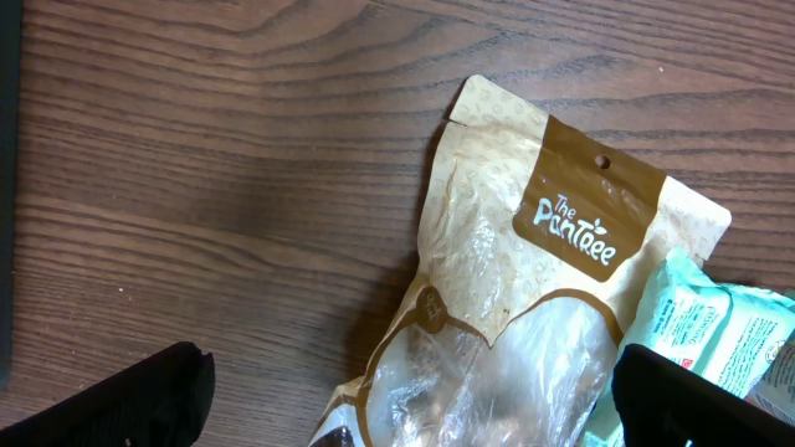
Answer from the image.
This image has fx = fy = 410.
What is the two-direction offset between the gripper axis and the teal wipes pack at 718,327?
Right 14.6 centimeters; down 5.0 centimeters
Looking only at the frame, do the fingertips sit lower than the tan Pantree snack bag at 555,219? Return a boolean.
True
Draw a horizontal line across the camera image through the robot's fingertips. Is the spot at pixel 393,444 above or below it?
Below
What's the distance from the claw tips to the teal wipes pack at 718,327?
17.1 centimeters
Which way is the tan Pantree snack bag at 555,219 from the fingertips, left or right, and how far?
Right 7.1 centimeters
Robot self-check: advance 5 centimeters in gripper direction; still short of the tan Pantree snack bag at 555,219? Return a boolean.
True
